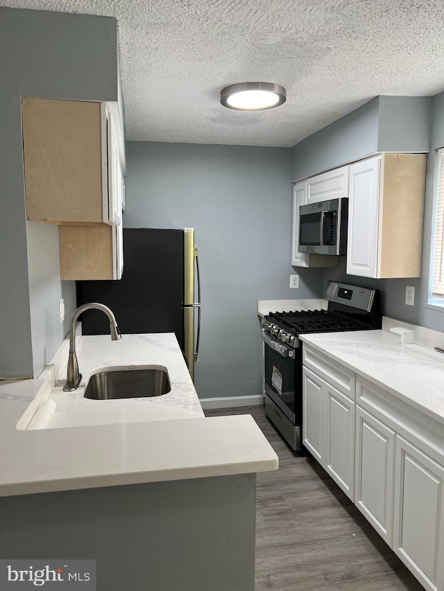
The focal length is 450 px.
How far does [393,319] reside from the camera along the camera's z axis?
3078 millimetres

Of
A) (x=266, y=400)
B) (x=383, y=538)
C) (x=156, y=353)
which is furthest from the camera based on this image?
(x=266, y=400)

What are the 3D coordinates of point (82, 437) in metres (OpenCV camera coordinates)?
(-0.39, 0.40, 1.25)

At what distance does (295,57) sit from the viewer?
2.05 metres

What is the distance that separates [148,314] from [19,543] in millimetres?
2267

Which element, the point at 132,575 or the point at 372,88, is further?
the point at 372,88

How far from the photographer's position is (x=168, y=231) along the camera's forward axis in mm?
3307

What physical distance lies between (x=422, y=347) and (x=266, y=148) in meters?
2.24

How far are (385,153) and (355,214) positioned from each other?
446mm

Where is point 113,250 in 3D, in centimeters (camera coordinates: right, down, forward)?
(-56, -23, 230)

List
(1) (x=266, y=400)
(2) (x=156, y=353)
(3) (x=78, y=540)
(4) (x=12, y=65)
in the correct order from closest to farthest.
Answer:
(3) (x=78, y=540) → (4) (x=12, y=65) → (2) (x=156, y=353) → (1) (x=266, y=400)

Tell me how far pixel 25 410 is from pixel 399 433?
1553mm

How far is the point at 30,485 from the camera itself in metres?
1.03

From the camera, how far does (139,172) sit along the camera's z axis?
12.4 ft

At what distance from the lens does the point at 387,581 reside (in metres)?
2.04

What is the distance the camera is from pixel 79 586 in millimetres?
1119

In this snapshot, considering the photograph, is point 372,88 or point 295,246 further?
point 295,246

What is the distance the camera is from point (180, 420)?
138cm

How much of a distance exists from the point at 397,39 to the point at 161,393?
1.95m

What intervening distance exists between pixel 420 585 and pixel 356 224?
79.5 inches

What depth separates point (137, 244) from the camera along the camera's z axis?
3258 millimetres

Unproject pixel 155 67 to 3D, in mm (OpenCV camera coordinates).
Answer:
(-325, -1119, 2186)

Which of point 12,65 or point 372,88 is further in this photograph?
point 372,88
